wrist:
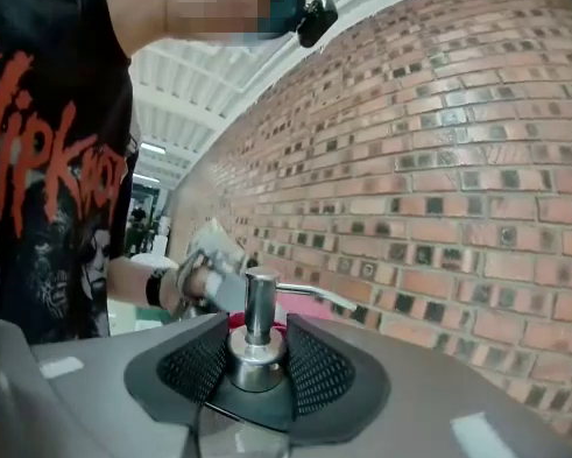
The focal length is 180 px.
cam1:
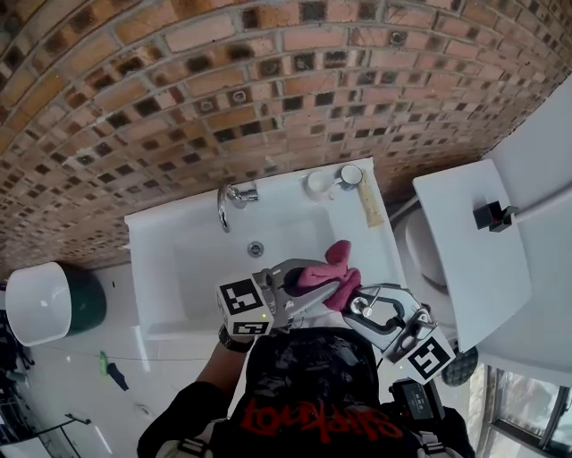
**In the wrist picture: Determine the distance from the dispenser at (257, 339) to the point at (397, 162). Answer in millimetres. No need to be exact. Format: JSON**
{"value_mm": 561}

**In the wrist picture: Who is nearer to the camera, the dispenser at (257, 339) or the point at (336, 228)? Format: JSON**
{"value": "dispenser at (257, 339)"}

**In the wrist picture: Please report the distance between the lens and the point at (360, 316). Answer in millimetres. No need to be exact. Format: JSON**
{"value_mm": 466}

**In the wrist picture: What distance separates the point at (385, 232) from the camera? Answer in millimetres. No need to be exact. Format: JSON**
{"value_mm": 465}

